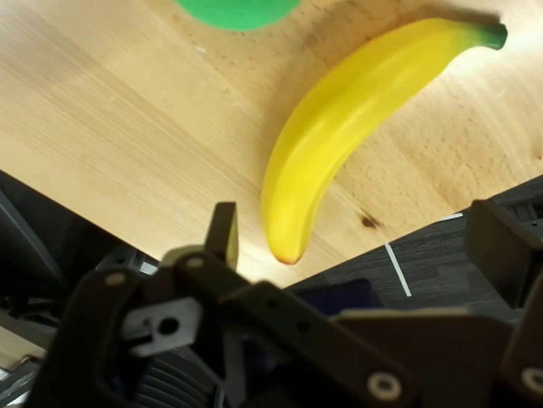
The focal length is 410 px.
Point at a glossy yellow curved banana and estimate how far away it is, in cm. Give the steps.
Pixel: (331, 124)
Edges: (262, 219), (451, 21)
Span in the image = √((451 − 262)² + (219 − 21)²) = 274 px
Actual span ≈ 13.6 cm
Depth = focal length × actual span / span in the image = 410 × 13.6 / 274 = 20.4 cm
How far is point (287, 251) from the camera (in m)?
0.250
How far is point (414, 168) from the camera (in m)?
0.241
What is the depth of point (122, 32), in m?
0.207
